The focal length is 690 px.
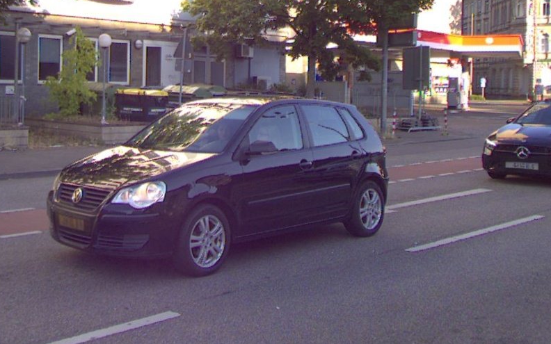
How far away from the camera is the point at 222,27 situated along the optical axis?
24.8 metres

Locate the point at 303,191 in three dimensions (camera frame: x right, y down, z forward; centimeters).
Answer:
(25, 17, 664)

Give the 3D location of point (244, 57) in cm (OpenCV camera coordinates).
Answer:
(-135, -482, 3007)

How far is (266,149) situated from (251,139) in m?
1.30

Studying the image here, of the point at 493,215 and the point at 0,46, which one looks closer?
the point at 493,215

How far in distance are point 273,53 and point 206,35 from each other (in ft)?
27.7

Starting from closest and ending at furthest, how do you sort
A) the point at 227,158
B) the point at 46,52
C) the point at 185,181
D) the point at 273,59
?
the point at 185,181 < the point at 227,158 < the point at 46,52 < the point at 273,59

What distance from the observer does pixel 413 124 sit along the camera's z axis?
1035 inches

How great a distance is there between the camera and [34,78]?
860 inches

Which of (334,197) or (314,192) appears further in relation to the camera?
(334,197)

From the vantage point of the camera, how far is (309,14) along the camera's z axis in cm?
2331

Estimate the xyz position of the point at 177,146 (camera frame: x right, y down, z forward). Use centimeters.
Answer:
(-88, -21, 613)

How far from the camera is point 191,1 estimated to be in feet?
89.3

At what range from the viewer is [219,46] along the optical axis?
23.6 meters

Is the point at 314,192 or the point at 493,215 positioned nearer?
the point at 314,192

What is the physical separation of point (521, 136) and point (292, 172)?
7023 millimetres

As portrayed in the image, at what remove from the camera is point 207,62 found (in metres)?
28.3

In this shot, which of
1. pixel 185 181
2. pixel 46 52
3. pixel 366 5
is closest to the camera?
pixel 185 181

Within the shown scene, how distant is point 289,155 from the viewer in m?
6.49

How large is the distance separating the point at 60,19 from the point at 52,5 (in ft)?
1.84

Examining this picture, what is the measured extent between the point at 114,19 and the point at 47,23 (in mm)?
2899

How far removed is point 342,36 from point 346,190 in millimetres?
18967

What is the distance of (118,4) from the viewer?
24306 mm
